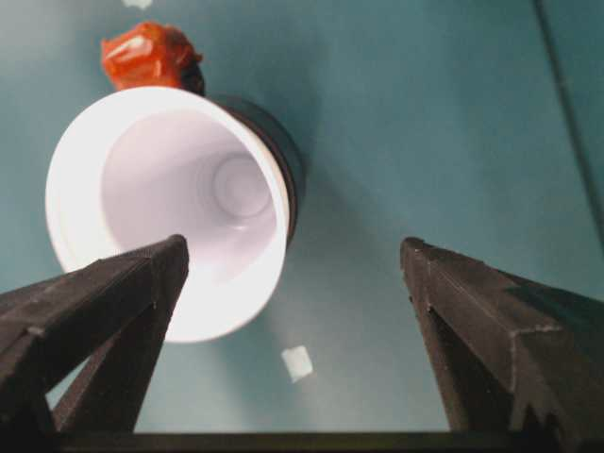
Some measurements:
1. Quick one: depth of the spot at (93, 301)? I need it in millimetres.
Depth: 78 mm.
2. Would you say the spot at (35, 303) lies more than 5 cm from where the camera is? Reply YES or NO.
YES
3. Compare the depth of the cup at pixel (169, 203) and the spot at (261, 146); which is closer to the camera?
The spot at (261, 146) is closer to the camera.
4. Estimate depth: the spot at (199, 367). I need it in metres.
About 0.298 m from the camera.
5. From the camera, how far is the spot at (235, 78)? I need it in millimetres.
I'd say 259 mm.
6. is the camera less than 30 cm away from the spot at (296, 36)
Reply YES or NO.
YES
